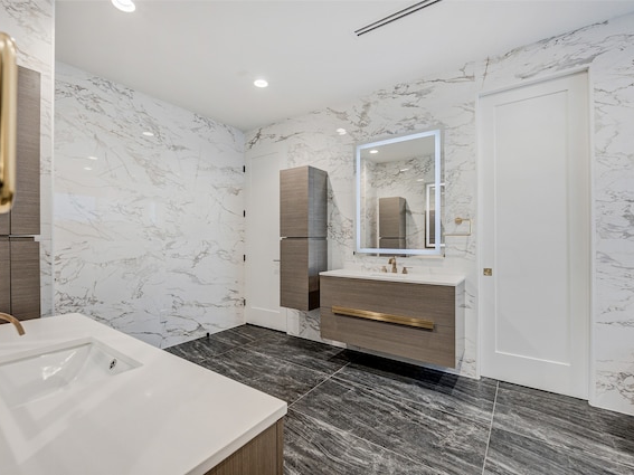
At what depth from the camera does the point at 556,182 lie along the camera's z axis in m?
2.60

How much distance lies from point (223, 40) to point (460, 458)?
3323mm

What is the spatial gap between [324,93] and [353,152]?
71 centimetres

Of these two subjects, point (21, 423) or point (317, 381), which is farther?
point (317, 381)

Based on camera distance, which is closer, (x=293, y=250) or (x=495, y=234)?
(x=495, y=234)

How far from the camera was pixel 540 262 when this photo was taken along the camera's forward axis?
2.66 m

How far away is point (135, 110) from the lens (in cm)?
329

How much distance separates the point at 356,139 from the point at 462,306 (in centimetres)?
204

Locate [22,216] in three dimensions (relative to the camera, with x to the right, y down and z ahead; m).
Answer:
(-1.57, -0.11, 1.62)

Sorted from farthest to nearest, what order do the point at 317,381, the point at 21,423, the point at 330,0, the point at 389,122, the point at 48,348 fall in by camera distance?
the point at 389,122
the point at 317,381
the point at 330,0
the point at 48,348
the point at 21,423

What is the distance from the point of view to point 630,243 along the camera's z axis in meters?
2.31

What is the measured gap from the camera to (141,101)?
3345 millimetres

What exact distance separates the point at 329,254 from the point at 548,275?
207 centimetres

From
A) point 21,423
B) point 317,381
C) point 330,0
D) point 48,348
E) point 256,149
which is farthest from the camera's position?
point 256,149

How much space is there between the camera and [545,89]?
2646 millimetres

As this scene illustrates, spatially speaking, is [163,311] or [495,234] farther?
[163,311]

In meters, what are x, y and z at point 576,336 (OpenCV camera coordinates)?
(2.01, 0.77, 2.53)

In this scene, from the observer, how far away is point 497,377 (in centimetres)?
282

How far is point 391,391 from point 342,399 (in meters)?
0.44

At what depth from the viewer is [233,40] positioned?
8.15 feet

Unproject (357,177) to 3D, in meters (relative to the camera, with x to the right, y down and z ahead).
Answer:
(0.44, -0.67, 3.51)

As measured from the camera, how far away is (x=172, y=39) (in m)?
2.46

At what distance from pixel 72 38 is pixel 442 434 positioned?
156 inches
